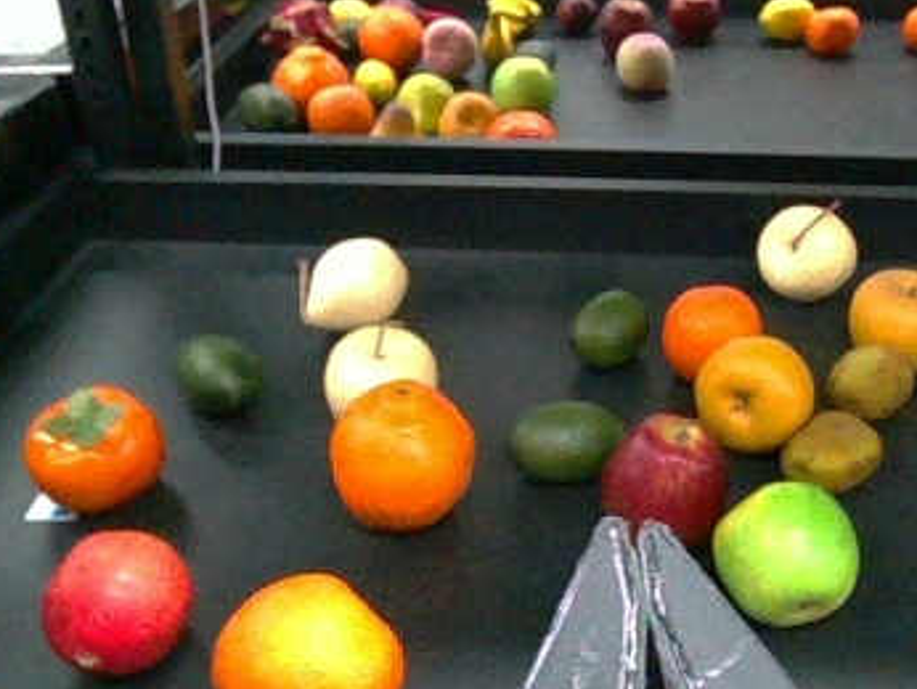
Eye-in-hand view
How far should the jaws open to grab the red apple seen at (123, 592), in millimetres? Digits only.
78

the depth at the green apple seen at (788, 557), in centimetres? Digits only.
60.2

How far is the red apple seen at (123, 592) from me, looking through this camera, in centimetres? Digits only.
57.7

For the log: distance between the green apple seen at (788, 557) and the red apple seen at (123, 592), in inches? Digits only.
14.6

